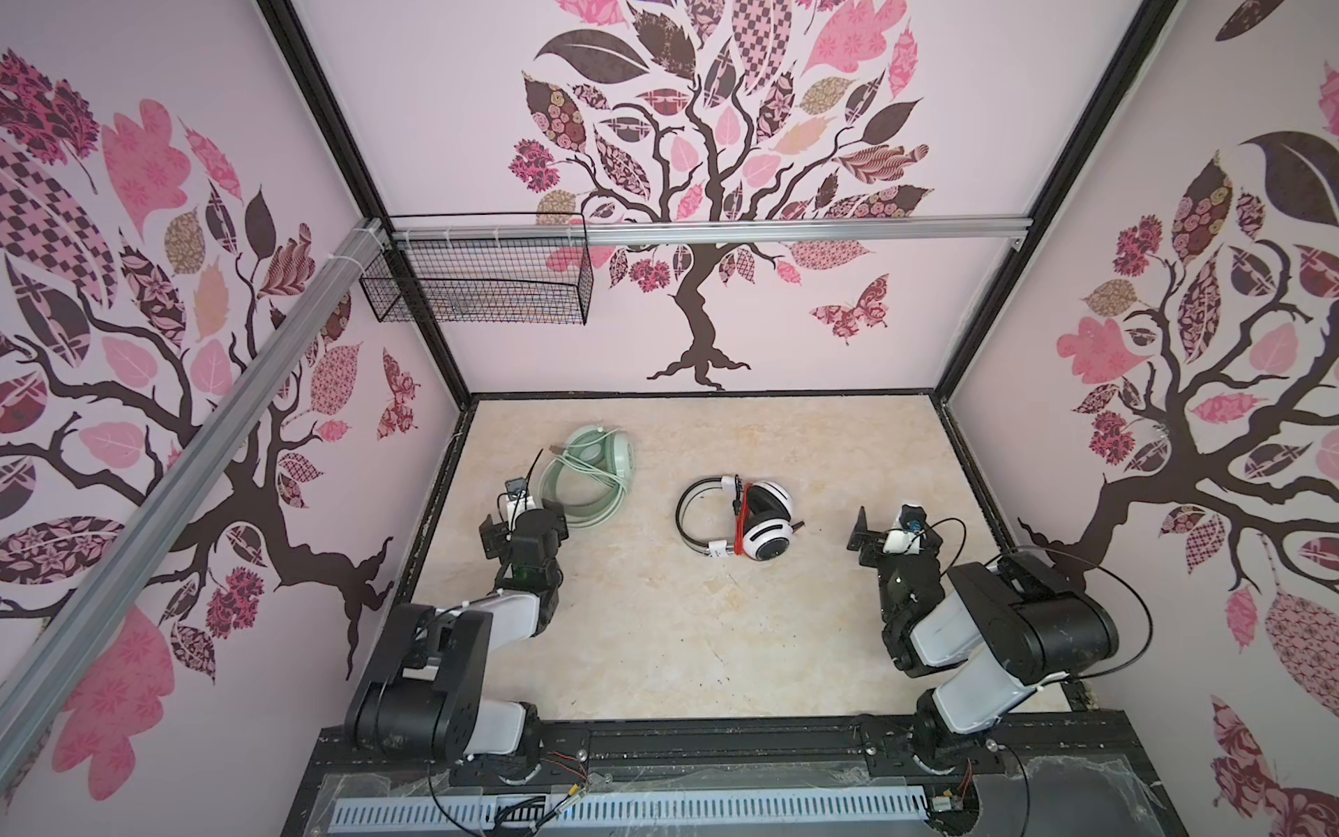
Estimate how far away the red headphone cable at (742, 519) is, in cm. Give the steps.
Edges: (738, 554), (745, 484)
Physical size ~ 12.8 cm
Size in the image = sqrt((745 - 738)**2 + (554 - 484)**2) = 70 px
Focal length ~ 510 px
Distance from the camera = focal length * physical size / size in the image = 510 * 12.8 / 70 = 93.3 cm
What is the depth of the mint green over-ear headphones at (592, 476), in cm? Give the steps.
Edges: (560, 449), (625, 502)
Physical size ~ 17.3 cm
Size in the image = sqrt((625 - 560)**2 + (502 - 449)**2) = 84 px
Distance from the camera = focal length * physical size / size in the image = 510 * 17.3 / 84 = 105.0 cm
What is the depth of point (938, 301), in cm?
111.7
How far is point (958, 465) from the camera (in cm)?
110.8
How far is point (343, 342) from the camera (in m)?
0.837
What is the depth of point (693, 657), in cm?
84.9
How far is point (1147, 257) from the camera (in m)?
0.734
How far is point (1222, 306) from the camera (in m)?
0.636
